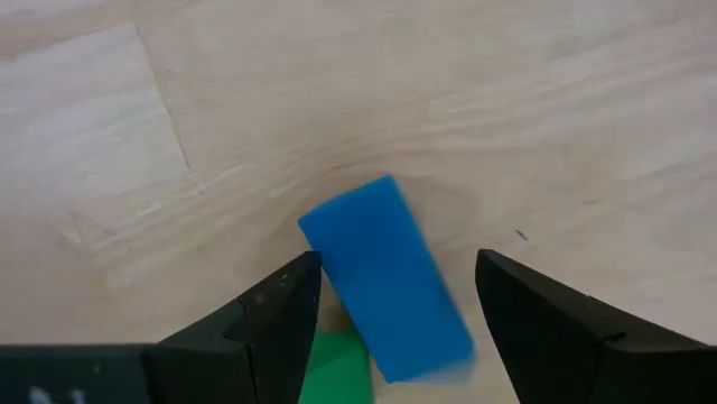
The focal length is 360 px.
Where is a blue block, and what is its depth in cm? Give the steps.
Pixel: (387, 278)
Opposite edges: (350, 314), (437, 268)
Span in pixels = sqrt((437 - 350)**2 + (314 - 268)**2) = 98 px
Physical span ~ 2.9 cm
Distance from the camera = focal length * physical span / span in pixels = 360 * 2.9 / 98 = 10.7 cm
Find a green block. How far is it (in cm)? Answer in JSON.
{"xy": [333, 365], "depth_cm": 10.5}
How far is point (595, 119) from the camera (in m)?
0.119
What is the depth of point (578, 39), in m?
0.114
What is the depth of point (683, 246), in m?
0.129
